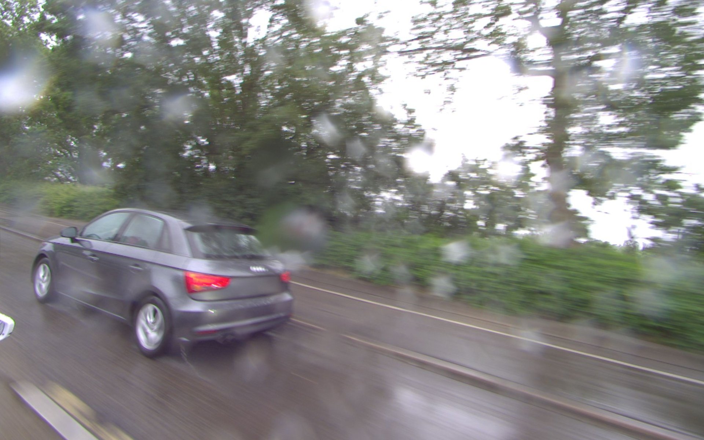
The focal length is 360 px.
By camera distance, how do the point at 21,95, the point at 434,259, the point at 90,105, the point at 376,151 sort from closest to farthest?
the point at 434,259, the point at 90,105, the point at 376,151, the point at 21,95

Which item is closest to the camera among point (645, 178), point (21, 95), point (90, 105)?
point (645, 178)

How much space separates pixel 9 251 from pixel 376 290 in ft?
27.3

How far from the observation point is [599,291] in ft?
22.8

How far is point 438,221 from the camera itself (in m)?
15.2

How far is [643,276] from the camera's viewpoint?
262 inches

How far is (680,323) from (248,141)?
37.0 ft

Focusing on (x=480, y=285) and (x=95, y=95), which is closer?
(x=480, y=285)

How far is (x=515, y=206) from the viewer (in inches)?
566

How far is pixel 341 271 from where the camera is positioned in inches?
394

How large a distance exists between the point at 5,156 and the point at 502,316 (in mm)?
32555

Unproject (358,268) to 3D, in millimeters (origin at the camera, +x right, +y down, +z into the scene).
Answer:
(120, 981, 9484)

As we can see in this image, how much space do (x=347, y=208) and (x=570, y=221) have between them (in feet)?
19.3

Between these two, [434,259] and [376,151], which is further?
[376,151]

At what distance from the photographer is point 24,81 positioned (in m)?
24.6

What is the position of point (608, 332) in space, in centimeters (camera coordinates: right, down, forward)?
(477, 185, 678)

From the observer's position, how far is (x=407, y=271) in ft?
29.5

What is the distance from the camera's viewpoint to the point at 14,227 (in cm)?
1229

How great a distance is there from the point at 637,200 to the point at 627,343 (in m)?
10.7

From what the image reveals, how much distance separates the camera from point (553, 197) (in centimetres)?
813

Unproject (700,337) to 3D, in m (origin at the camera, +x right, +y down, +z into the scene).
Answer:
(5.75, 1.72, 6.01)

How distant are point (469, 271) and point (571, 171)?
3.08 metres

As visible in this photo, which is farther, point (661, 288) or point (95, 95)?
point (95, 95)
